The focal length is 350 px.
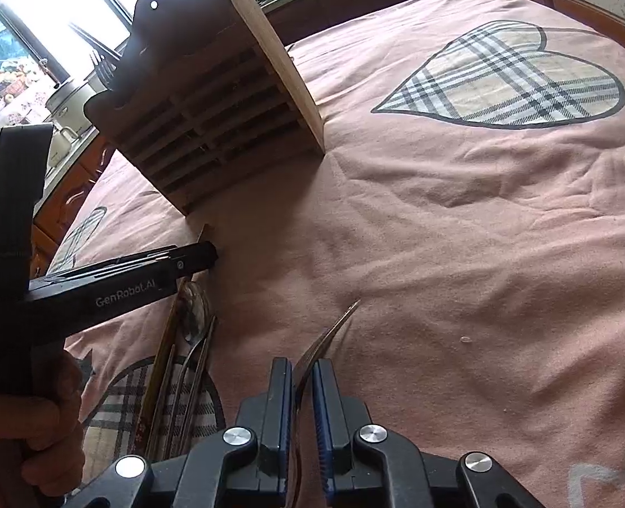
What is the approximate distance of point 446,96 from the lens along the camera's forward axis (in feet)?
0.749

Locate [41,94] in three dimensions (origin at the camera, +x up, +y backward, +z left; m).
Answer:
(1.137, -1.634, 1.806)

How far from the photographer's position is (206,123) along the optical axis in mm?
236

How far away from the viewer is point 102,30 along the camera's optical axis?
164.1 centimetres

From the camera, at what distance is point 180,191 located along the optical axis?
0.933 feet

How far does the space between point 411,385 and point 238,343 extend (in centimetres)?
9.3

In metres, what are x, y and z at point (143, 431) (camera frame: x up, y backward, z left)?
(-0.100, -0.162, 0.095)

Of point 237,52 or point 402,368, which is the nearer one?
point 402,368

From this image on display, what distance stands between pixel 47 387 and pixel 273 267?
0.455ft

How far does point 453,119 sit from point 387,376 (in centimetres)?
17.3

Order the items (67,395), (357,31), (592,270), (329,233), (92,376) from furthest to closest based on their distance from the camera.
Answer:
1. (357,31)
2. (92,376)
3. (329,233)
4. (67,395)
5. (592,270)

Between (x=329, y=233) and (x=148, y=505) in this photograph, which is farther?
(x=329, y=233)

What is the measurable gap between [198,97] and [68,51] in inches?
101.88

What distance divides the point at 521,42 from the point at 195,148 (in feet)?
0.981

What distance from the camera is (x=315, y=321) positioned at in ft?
0.522

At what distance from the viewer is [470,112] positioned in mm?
204

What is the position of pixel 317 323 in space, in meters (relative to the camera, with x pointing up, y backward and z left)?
(-0.032, -0.158, -0.002)

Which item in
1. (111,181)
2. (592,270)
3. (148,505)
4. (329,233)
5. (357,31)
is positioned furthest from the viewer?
(111,181)

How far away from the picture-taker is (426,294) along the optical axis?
137 mm

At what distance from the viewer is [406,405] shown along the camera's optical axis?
0.116 metres

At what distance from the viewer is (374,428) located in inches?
3.11

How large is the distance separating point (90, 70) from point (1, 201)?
8.587ft

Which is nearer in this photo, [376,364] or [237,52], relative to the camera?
[376,364]
